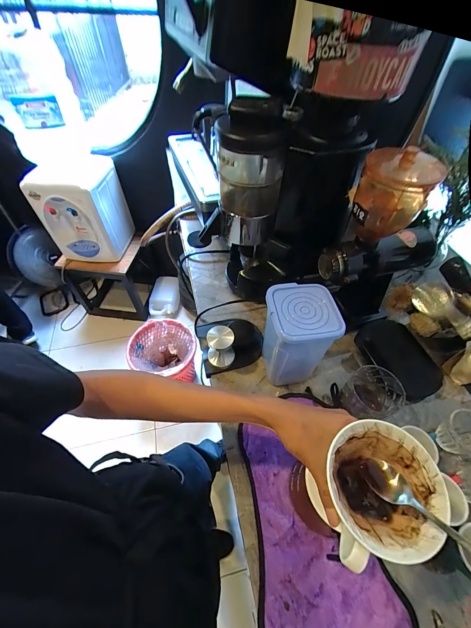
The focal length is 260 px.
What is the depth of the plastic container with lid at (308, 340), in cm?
48.1
